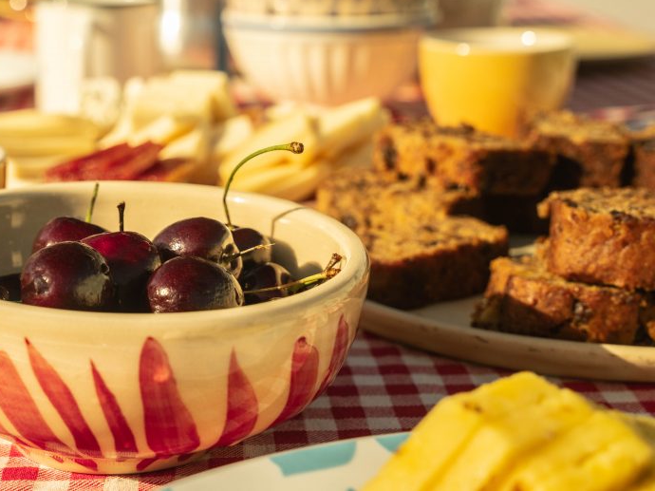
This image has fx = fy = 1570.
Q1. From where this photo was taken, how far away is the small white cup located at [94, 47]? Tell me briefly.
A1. Approximately 96.0cm.

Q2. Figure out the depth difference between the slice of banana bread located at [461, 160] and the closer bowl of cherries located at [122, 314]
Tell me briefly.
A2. Something like 22.5cm.

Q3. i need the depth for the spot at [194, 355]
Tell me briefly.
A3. Depth: 50.8cm.

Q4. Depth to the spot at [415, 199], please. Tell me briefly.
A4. 71.2cm from the camera.

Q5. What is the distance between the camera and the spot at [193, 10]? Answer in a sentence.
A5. The spot at [193, 10] sits about 107.5cm away.

